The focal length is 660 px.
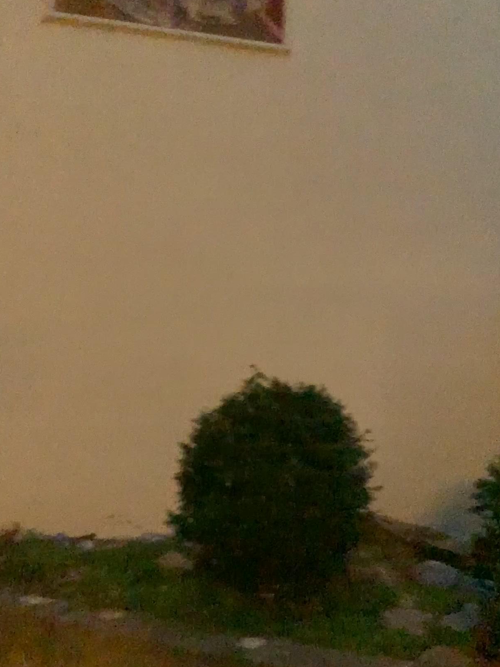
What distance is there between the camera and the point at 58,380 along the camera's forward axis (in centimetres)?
461

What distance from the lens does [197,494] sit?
3129mm

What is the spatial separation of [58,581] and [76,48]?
11.7 ft

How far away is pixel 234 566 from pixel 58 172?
301cm

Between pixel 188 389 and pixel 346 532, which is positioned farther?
pixel 188 389

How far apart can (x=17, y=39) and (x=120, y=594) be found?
375cm

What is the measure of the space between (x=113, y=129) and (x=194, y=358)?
1.75m

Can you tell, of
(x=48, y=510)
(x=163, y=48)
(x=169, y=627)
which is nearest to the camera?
(x=169, y=627)

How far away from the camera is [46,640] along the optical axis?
310 centimetres

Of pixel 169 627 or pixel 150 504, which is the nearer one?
pixel 169 627

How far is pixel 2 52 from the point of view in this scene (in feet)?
15.1

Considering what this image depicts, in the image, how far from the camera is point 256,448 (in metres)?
2.91

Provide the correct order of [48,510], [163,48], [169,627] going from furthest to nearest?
[163,48], [48,510], [169,627]

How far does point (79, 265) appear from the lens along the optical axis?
4.67 metres

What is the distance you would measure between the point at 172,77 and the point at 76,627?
3.74 m

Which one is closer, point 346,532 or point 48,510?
point 346,532

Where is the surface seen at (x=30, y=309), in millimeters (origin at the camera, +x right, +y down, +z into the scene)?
(-1512, -168, 4573)

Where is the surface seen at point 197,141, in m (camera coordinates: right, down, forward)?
(-0.39, -1.42, 4.91)

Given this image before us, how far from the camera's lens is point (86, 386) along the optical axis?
4.65m

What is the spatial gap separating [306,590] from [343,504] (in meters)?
0.43

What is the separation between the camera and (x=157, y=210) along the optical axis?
190 inches

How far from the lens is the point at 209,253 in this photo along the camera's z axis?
16.1 ft

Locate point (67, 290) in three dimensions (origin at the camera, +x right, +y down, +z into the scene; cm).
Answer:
(-128, -30, 465)
